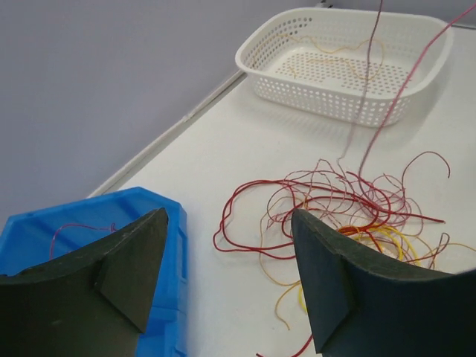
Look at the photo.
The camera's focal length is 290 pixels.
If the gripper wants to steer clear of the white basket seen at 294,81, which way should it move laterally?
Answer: left
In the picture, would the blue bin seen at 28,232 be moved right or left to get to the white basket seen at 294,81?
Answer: right
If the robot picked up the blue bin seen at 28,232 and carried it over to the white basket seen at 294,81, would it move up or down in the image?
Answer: up
